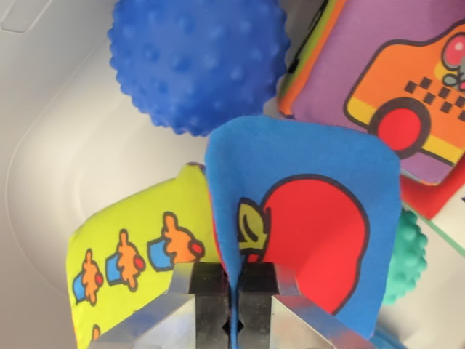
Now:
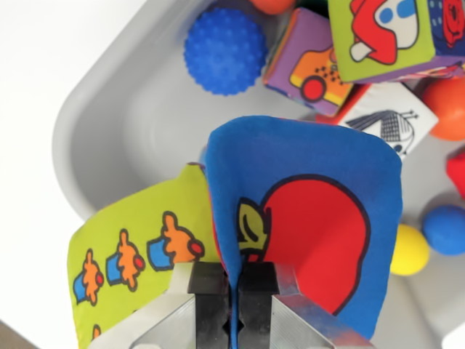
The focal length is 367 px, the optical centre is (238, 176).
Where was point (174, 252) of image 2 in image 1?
moved
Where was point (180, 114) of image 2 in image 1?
[125, 161]
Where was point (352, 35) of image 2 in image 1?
out of view
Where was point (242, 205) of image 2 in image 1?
moved
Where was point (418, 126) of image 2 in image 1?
out of view
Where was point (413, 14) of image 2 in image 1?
out of view
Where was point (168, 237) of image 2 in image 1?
moved
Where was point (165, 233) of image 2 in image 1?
moved
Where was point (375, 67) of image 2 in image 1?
out of view
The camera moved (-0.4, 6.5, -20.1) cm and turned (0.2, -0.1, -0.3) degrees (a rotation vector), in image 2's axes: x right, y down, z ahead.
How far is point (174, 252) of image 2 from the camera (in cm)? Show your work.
In image 1: it moved, so can't triangulate
Depth ≈ 12.2 cm
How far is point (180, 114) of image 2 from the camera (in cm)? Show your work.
In image 1: (125, 161)
Lens distortion: small
Without the rotation = (125, 161) rotated by (-0.2, 0.1, 0.3) degrees = (126, 162)
Parallax in x = 126 - 180 = -54 px
Pixels from centre = 126 - 238 = -112 px
Depth = (focal length × move right - pixels from centre × move ahead) / parallax = (367 × (-0.4) - (-112) × (-20.1)) / (-54) = (-146.8 - 2251.2) / (-54) = -2398 / (-54) = 44.4 cm
